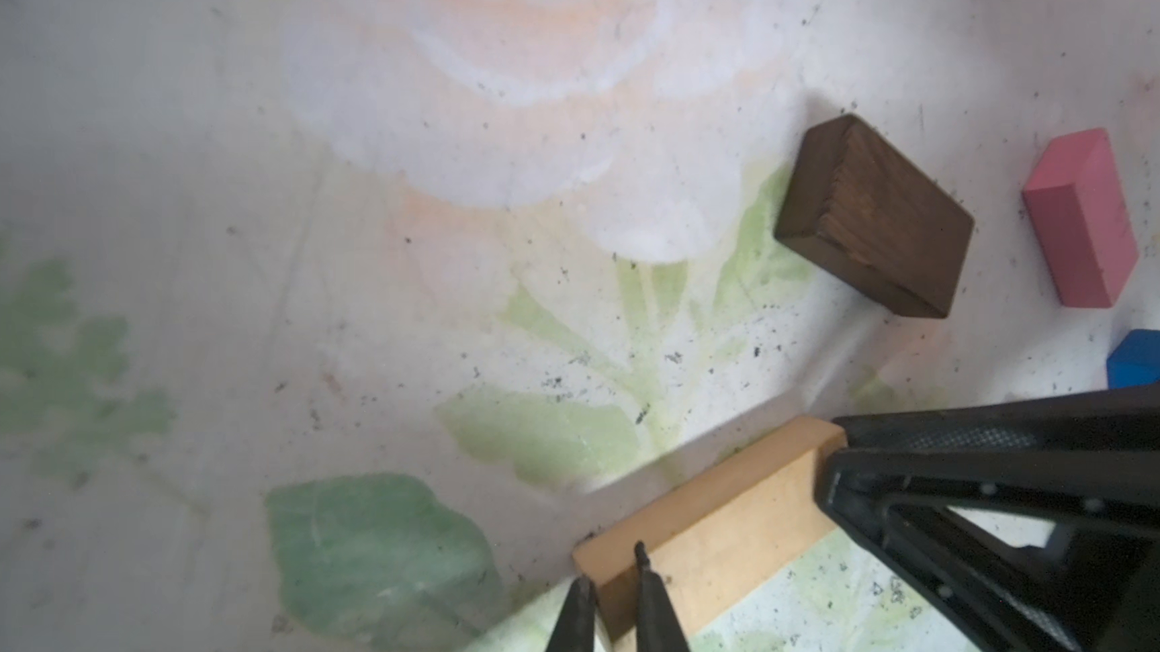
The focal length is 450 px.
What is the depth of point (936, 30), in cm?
13.9
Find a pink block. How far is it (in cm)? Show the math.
Location: (1071, 189)
Edge pixels: (1058, 137), (1101, 307)
Apparent size = √((1101 − 1058)² + (307 − 137)²) = 175 px
True size ≈ 6.6 cm
Depth = focal length × true size / apparent size = 450 × 6.6 / 175 = 17.0 cm
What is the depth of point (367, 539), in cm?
8.6
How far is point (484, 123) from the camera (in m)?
0.087
